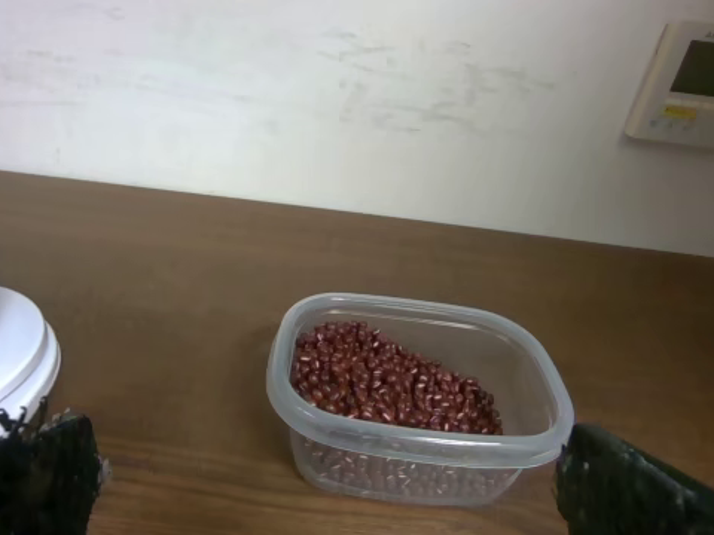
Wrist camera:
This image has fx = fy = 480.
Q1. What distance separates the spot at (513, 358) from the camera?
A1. 12.3 inches

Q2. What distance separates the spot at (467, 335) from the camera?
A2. 12.6 inches

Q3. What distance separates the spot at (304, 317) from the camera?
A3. 11.7 inches

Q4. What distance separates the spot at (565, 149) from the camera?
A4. 23.4 inches

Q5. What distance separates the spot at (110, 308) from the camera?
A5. 15.2 inches

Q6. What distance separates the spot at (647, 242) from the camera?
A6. 25.9 inches

